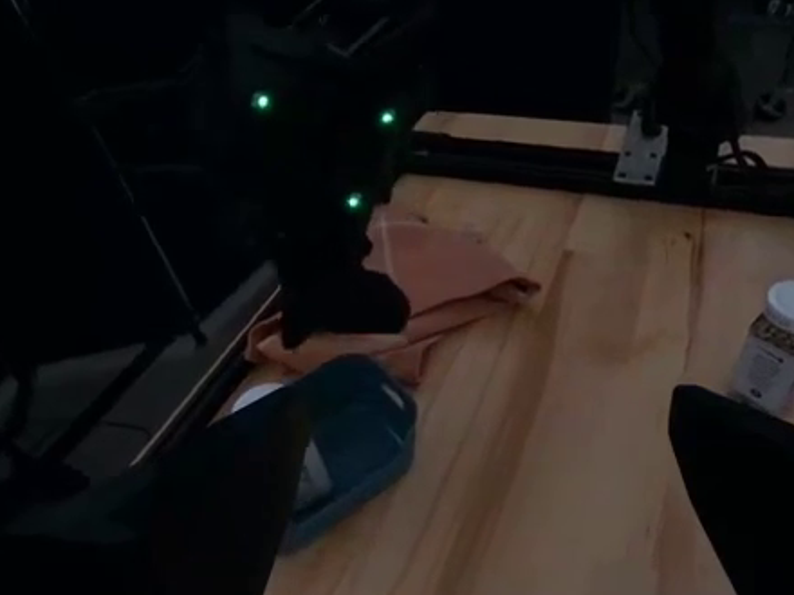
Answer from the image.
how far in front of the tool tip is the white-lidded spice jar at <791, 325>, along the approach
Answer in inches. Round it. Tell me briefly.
Still 11 inches.
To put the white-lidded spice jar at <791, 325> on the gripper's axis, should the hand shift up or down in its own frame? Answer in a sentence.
It's down.
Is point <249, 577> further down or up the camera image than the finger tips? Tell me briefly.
Point <249, 577> is further down in the camera image.
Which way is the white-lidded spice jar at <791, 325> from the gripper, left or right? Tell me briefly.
Hmm, right.
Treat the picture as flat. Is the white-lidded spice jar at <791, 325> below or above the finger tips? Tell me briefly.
The white-lidded spice jar at <791, 325> appears above the finger tips in the picture.
